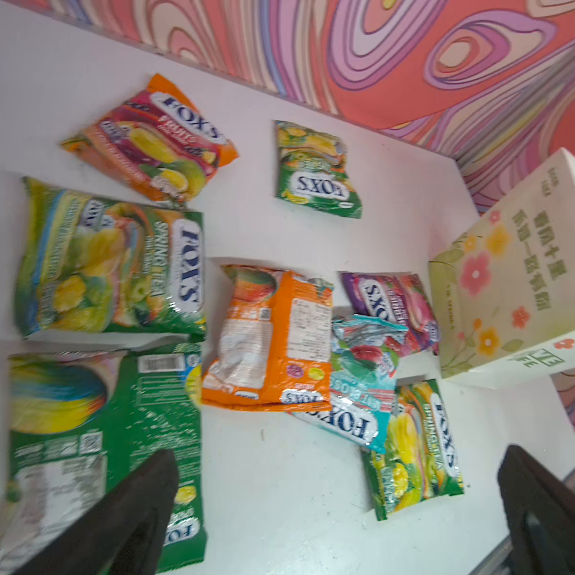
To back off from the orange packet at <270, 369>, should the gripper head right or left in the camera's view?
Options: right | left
right
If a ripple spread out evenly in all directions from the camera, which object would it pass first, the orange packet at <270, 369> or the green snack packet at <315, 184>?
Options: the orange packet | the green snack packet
the orange packet
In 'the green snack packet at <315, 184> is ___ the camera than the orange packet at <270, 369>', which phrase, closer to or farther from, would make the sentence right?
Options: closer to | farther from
farther from
